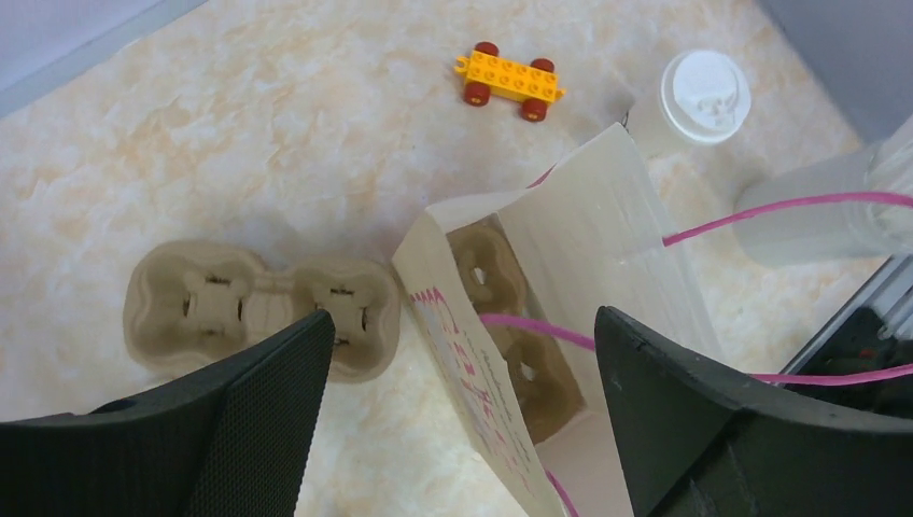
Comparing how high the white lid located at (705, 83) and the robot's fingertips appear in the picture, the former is higher.
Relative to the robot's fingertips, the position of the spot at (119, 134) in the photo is higher.
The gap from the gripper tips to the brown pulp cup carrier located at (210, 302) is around 341 mm.
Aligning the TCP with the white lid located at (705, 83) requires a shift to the right.
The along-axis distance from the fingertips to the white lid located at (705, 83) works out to 312 mm.
